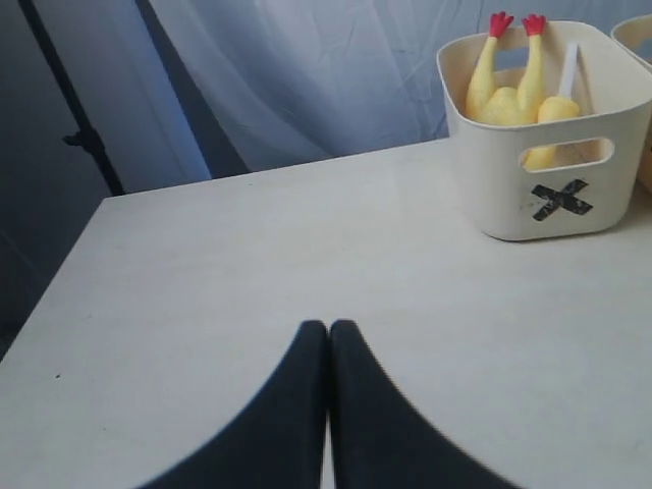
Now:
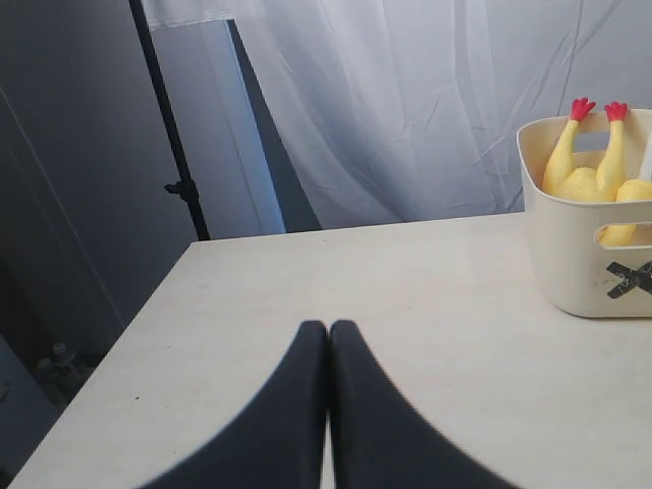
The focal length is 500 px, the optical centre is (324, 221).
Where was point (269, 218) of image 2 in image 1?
[191, 164]
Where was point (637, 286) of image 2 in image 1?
[561, 207]
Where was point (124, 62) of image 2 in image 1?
out of view
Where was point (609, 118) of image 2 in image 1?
[528, 33]
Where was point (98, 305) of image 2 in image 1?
[15, 271]
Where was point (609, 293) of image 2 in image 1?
[535, 216]
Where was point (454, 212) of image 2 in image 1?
[381, 142]
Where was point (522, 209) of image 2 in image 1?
[446, 134]
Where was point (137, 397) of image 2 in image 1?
[58, 376]
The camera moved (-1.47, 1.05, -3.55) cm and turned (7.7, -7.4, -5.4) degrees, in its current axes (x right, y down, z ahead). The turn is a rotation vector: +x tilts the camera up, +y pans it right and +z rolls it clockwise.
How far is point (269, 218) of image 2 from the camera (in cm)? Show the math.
Same point in image 1: (191, 164)
Lens distortion: small
Corrected for the turn = (191, 164) rotated by (-7.7, 7.4, 5.4) degrees = (262, 223)
Parallax in x = 262 - 269 = -7 px, too small to triangulate
Estimated depth ≈ 118.8 cm
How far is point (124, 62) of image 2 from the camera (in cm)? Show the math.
Same point in image 1: out of view, so can't triangulate
Estimated depth ≈ 110.4 cm
